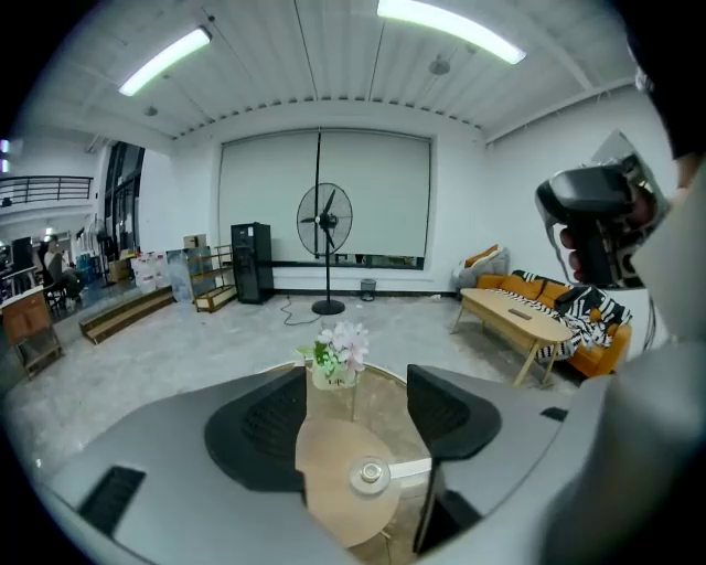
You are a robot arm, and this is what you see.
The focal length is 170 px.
### What is the distance between the camera and pixel (405,273) (metres)? Just the number.
2.69

### What is the distance between the camera and pixel (487,184) (metres)? Just the number.
2.20

### What is the distance between the camera and pixel (334,403) (metres)? Just the number.
0.52

### What is the distance between the camera and pixel (375,298) (metres)? Just the number.
2.59

### What is the distance between the camera and pixel (271,157) (metres)? Just the number.
2.20

### What is the distance between the camera and pixel (353,198) (metres)? Just the number.
2.44

